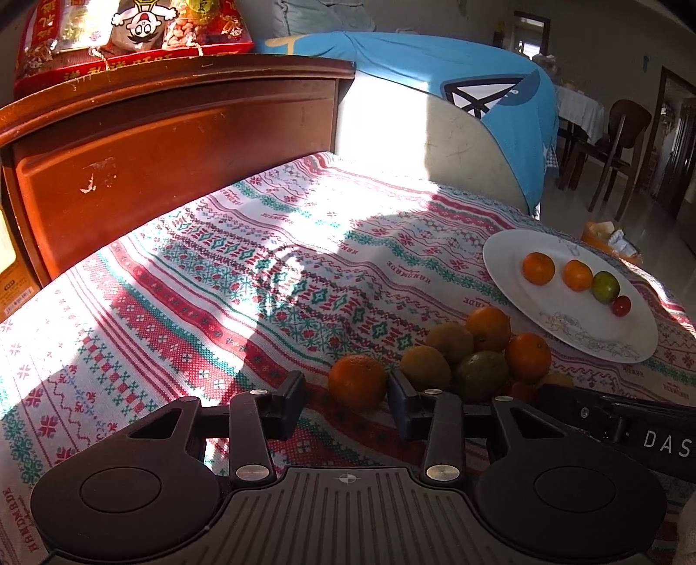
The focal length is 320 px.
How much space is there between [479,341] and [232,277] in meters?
0.18

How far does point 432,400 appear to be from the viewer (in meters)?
0.10

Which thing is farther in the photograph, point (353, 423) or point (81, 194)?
point (81, 194)

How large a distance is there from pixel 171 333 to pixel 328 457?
126mm

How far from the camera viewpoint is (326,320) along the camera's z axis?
0.684ft

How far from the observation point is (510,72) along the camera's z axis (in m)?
0.30

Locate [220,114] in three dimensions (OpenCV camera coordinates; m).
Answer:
(-0.137, -0.198, 0.286)

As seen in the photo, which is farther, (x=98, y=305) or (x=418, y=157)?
(x=418, y=157)

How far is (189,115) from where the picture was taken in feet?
0.84

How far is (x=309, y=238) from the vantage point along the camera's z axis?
0.945 ft

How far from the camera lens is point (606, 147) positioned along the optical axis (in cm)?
146.9

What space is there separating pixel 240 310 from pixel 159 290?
7.1 cm

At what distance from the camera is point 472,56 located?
31.9 cm

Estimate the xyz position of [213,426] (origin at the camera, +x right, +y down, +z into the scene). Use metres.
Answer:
(-0.042, 0.039, 0.089)

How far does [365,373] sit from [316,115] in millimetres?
407

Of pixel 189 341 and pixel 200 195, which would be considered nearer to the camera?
pixel 189 341

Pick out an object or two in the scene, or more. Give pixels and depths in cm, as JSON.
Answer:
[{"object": "wooden cabinet", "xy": [174, 144], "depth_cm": 25.8}, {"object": "plate", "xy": [513, 278], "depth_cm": 26.3}]

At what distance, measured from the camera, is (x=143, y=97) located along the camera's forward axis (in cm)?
20.1
